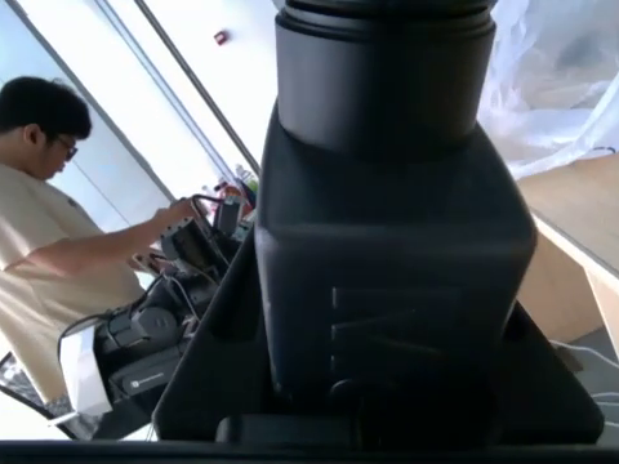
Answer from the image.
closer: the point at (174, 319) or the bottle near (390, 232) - the bottle near (390, 232)
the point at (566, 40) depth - 529 mm
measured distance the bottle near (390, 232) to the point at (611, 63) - 595 mm
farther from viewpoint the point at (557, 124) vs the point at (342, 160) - the point at (557, 124)
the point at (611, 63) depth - 489 mm
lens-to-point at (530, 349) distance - 78 mm
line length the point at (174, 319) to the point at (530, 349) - 627 mm
